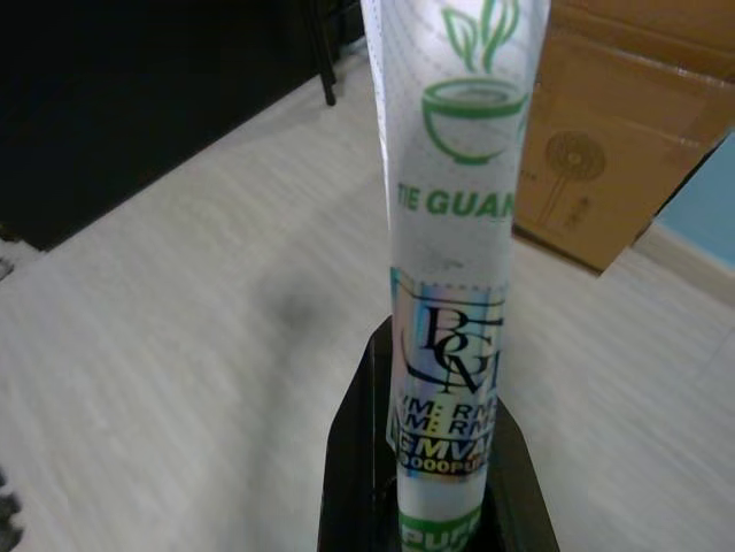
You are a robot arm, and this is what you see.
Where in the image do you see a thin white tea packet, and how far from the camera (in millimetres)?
column 450, row 254, 51 millimetres
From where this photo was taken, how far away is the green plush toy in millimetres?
Green plush toy not found.
